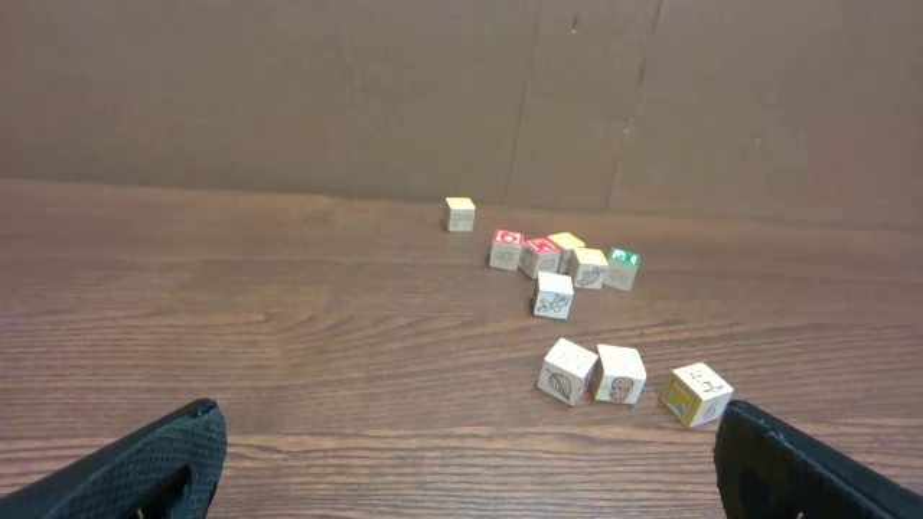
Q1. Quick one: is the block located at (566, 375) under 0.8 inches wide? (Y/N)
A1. N

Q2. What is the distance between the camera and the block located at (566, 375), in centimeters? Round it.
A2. approx. 33 centimeters

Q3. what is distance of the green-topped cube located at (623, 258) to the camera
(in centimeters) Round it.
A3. approx. 47 centimeters

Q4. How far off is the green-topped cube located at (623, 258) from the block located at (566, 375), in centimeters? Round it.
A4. approx. 19 centimeters

